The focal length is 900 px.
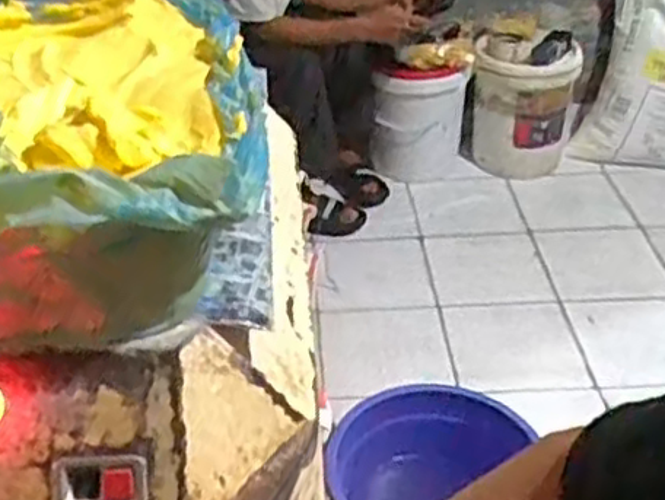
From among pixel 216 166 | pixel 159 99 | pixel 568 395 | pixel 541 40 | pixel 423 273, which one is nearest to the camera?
pixel 216 166

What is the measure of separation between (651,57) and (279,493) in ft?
7.075

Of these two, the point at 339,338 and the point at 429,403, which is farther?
the point at 339,338

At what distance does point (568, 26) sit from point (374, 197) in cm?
71.5

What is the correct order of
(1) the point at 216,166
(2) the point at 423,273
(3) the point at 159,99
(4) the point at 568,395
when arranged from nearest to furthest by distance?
(1) the point at 216,166 → (3) the point at 159,99 → (4) the point at 568,395 → (2) the point at 423,273

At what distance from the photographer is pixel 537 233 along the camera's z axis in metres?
2.375

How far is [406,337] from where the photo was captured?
200.6cm

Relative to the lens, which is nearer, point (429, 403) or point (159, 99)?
point (159, 99)

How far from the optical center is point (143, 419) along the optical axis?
0.529 m

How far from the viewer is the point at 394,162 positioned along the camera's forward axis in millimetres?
2526

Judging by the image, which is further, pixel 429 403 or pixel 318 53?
pixel 318 53

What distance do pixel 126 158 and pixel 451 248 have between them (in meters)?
1.729

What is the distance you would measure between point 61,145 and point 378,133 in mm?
1907

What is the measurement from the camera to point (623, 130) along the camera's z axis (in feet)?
8.205

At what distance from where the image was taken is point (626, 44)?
8.061 ft

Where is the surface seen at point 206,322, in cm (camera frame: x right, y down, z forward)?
(-7.8, 4.5, 55.0)

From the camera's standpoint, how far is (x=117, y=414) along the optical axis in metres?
0.529

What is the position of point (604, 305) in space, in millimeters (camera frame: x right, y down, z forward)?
(628, 126, 2146)

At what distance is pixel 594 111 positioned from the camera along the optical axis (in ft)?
8.308

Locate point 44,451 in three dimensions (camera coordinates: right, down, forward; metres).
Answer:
(-0.171, 0.119, 0.528)

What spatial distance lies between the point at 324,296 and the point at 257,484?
157.0 centimetres

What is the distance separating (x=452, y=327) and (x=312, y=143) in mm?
667

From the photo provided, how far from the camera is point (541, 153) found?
8.295 ft
